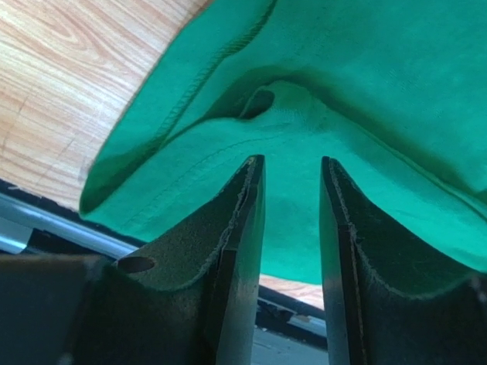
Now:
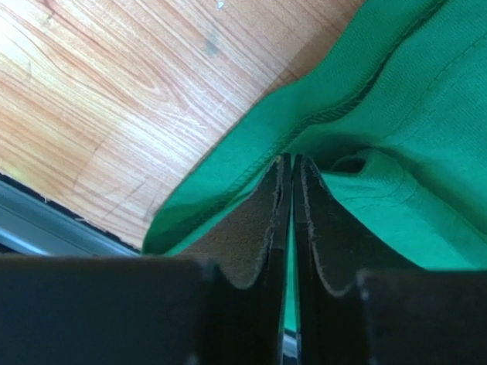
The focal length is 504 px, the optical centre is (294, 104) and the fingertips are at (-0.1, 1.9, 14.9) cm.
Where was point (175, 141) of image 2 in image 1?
[98, 90]
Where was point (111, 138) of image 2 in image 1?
[34, 94]
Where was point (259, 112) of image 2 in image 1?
[175, 50]
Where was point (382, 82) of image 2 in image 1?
[281, 4]
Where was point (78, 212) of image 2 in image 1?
[10, 180]
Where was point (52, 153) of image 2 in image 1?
out of view
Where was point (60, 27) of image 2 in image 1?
out of view
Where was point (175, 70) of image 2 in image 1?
[88, 16]
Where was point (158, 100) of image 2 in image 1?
[76, 48]
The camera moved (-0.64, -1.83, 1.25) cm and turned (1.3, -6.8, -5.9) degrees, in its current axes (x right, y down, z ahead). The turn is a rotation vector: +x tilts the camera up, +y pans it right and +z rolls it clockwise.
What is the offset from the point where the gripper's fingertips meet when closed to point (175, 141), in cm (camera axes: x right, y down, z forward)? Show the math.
In image 1: (98, 90)
Lens distortion: small
Without the rotation = (98, 90) rotated by (-1.3, 6.8, 5.9) degrees = (166, 85)
Shift in y = 85 - 141 = -56 px
Pixels from centre = 85 - 104 = -19 px
Depth = (focal length · move down - pixels from centre · move ahead) / shift = (504 · (-1.83) - (-19) · 1.25) / (-56) = (-922.32 - (-23.75)) / (-56) = -898.57 / (-56) = 16.0 cm
Right of the camera = (x - centre x) · depth / focal length = (175 - 294) · 16.0 / 504 = -3.8 cm
Down from the camera = (y - centre y) · depth / focal length = (141 - 104) · 16.0 / 504 = 1.2 cm
Offset = (right, down, depth) - fingertips = (-3.8, 1.2, 16.0) - (-0.1, 1.9, 14.9) = (-3.7, -0.7, 1.1) cm
Between the fingers? maybe
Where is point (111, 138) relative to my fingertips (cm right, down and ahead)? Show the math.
In image 1: (34, 94)
Lens distortion: small
Without the rotation = (34, 94) rotated by (-1.3, 6.8, 5.9) degrees = (107, 83)
Shift in y = 83 - 138 = -55 px
Pixels from centre = 83 - 104 = -21 px
Depth = (focal length · move down - pixels from centre · move ahead) / shift = (504 · (-1.83) - (-21) · 1.25) / (-55) = (-922.32 - (-26.25)) / (-55) = -896.07 / (-55) = 16.3 cm
Right of the camera = (x - centre x) · depth / focal length = (111 - 294) · 16.3 / 504 = -5.9 cm
Down from the camera = (y - centre y) · depth / focal length = (138 - 104) · 16.3 / 504 = 1.1 cm
Offset = (right, down, depth) - fingertips = (-5.9, 1.1, 16.3) - (-0.1, 1.9, 14.9) = (-5.8, -0.8, 1.4) cm
Between the fingers? no
